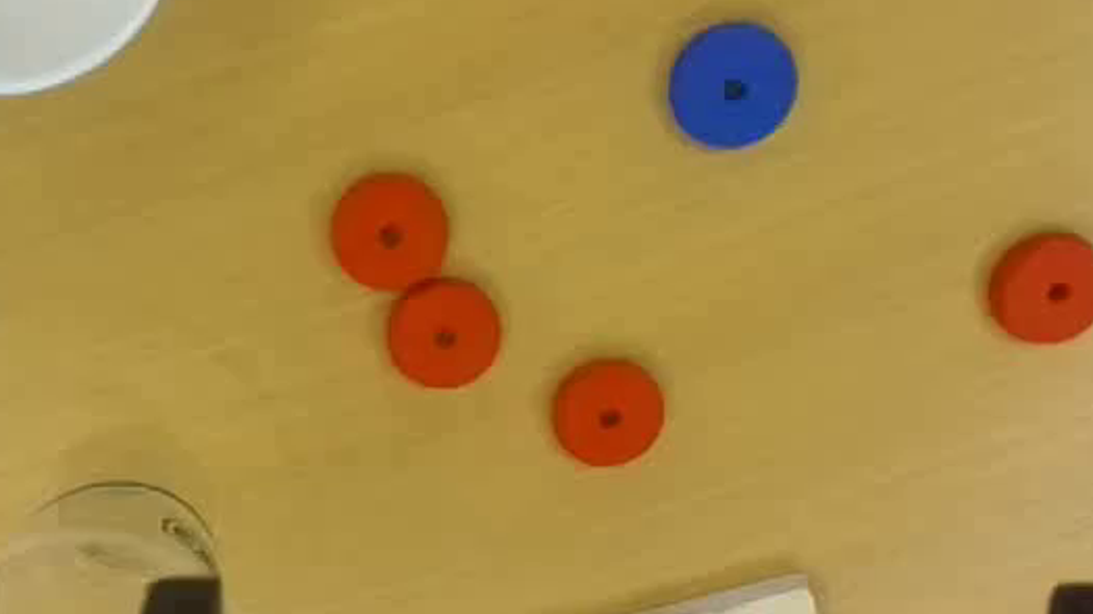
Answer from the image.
If someone blew on the blue circle from the side facing away from the middle of the photo, which way would it drift in the image, right or left?
left
Does dragging the blue circle leftward take it away from the middle of the image?
no
